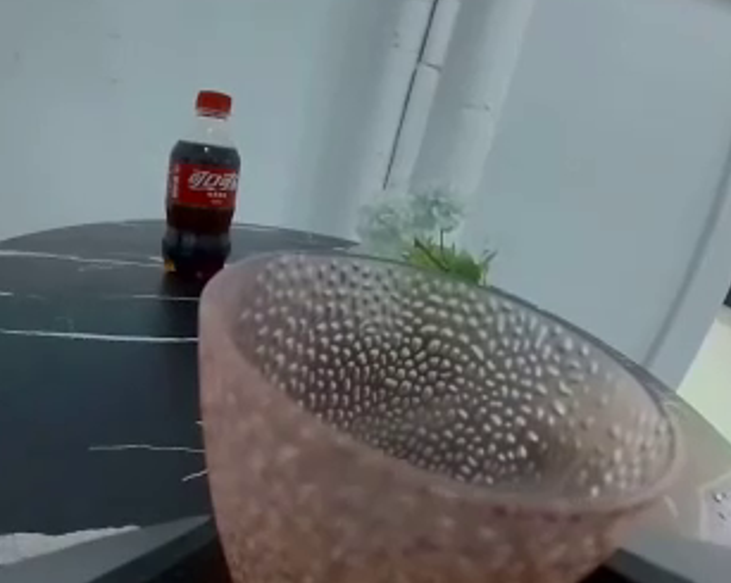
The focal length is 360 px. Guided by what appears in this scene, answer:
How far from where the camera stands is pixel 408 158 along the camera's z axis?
73.3 cm

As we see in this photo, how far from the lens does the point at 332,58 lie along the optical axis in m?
0.90

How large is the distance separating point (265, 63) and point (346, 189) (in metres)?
0.34

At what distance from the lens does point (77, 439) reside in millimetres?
118

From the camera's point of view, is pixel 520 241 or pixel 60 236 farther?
pixel 520 241

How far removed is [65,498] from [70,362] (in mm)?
95

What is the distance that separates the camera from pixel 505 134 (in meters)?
0.79

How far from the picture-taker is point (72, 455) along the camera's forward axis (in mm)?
110

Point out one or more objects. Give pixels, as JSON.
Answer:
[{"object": "cup", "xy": [427, 453]}]

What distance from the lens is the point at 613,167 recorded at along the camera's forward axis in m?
0.70

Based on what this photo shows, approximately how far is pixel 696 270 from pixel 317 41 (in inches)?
41.66

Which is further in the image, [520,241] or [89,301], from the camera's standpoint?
[520,241]

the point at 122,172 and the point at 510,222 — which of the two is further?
the point at 510,222

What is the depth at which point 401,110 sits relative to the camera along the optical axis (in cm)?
71.7

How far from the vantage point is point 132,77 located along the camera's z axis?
20.76 inches

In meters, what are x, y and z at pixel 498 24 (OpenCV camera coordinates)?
(0.247, -0.517, 0.597)

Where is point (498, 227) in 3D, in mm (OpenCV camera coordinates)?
(315, -158, 829)

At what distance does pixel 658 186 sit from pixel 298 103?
2.855ft
